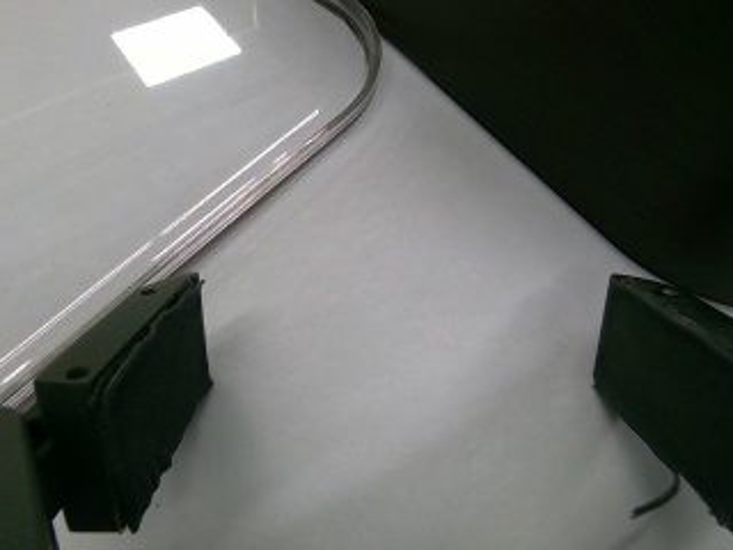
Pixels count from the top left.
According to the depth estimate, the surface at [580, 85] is 101 millimeters from the camera.
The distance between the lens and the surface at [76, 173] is 127 millimeters.
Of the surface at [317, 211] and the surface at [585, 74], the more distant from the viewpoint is the surface at [317, 211].
